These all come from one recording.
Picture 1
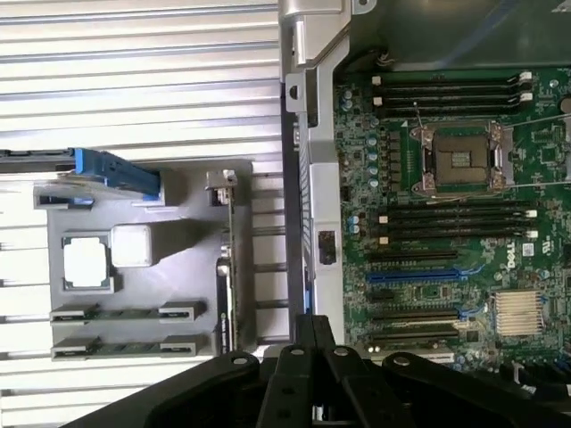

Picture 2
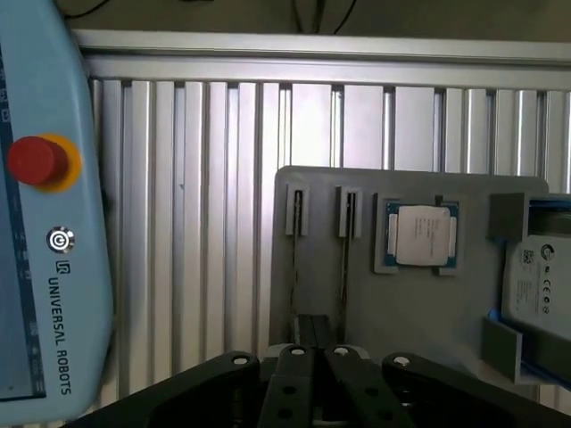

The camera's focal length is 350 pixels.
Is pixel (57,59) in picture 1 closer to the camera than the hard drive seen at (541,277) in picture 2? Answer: no
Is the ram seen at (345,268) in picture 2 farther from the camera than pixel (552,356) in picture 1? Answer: no
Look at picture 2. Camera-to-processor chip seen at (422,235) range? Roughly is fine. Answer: 25 cm
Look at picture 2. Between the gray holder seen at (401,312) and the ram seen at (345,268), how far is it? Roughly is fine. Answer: 5 cm
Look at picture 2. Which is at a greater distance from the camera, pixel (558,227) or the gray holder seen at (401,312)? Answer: the gray holder seen at (401,312)
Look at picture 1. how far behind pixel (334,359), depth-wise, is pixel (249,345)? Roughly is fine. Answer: 27 cm
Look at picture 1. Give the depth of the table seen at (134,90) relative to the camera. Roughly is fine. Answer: 38 cm
